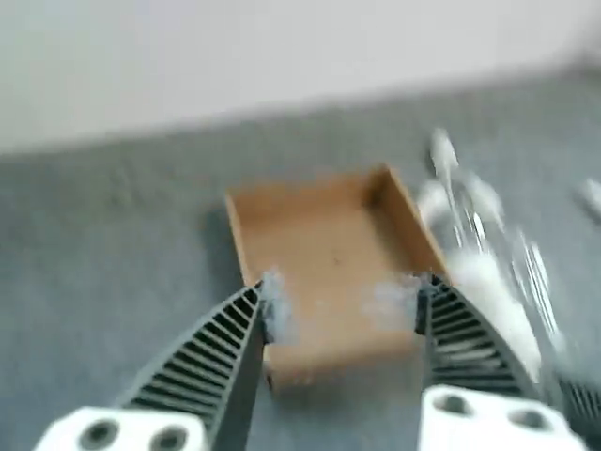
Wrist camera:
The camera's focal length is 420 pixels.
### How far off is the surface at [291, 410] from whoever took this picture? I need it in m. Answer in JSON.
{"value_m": 0.298}

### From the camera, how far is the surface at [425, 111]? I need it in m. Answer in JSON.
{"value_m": 0.516}

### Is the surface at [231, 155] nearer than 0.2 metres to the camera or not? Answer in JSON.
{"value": false}

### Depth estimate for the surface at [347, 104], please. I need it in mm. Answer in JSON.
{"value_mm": 519}

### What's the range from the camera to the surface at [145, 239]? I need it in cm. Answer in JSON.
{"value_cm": 38.8}

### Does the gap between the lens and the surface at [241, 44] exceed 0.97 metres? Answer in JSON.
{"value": false}

